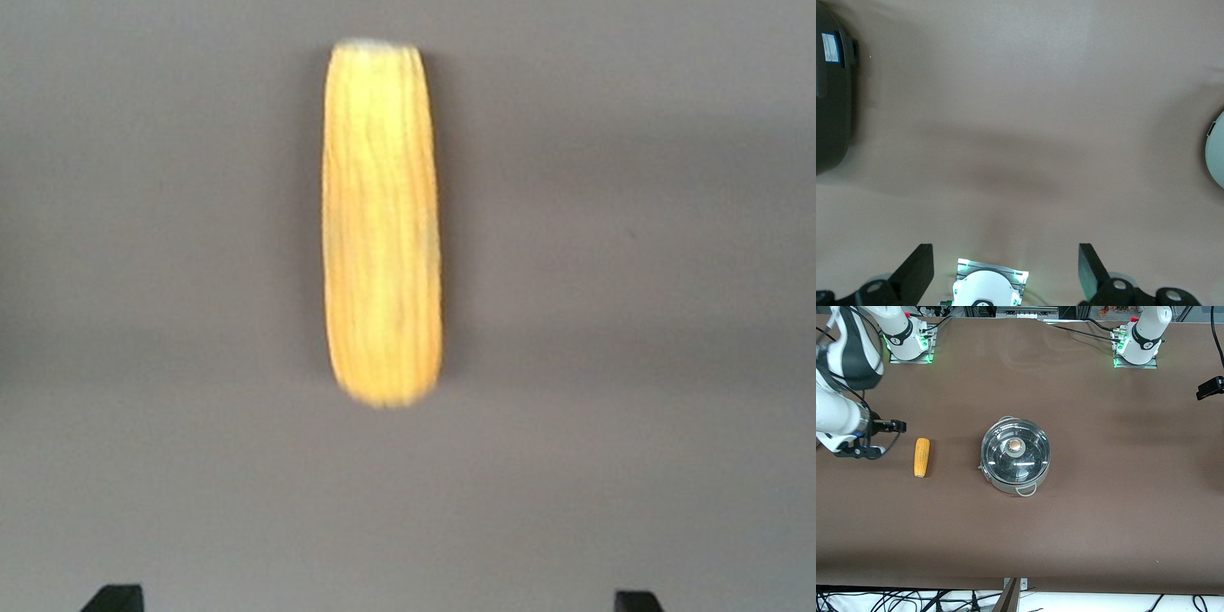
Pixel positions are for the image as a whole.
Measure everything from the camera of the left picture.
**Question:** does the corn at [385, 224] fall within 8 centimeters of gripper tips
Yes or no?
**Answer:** no

